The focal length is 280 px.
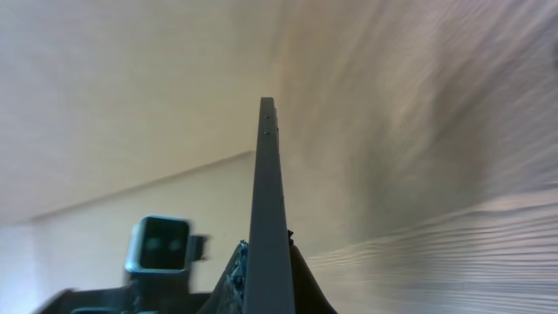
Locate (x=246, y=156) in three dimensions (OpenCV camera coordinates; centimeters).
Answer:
(-10.7, 0.3, 100.1)

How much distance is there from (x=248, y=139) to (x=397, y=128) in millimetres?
579

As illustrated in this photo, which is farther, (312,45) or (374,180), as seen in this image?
(312,45)

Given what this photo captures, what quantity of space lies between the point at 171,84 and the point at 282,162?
335mm

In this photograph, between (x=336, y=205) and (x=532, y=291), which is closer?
(x=532, y=291)

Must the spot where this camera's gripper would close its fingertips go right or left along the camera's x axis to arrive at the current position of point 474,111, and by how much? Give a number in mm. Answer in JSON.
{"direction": "right", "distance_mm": 167}

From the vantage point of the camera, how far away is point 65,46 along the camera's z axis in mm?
368

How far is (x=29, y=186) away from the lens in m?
0.616

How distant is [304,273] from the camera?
0.234 ft

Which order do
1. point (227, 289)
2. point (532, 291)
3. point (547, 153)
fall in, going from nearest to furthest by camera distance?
point (227, 289) → point (547, 153) → point (532, 291)

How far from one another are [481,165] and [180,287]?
0.272m

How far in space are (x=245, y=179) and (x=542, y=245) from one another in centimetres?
82.0

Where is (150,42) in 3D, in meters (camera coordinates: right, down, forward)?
(-0.186, -0.167, 0.414)

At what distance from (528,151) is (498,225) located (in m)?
0.078

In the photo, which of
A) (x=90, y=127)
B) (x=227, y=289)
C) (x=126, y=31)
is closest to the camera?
(x=227, y=289)

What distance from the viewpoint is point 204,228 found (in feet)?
2.940

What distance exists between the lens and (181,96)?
0.553 meters

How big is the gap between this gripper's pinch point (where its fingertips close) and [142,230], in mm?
171

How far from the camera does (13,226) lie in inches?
31.16

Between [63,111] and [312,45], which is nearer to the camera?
[312,45]

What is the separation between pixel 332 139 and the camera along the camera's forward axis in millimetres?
465

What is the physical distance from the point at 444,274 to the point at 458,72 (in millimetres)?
236

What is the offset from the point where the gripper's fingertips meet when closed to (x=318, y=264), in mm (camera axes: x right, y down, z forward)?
(112, 255, 656)

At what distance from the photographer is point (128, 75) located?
1.482 ft

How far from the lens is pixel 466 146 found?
25.4cm

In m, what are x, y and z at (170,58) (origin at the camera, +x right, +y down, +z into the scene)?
(-0.172, -0.157, 0.456)

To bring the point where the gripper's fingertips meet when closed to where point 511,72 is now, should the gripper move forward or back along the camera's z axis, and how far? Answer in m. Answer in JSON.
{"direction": "forward", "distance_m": 0.108}
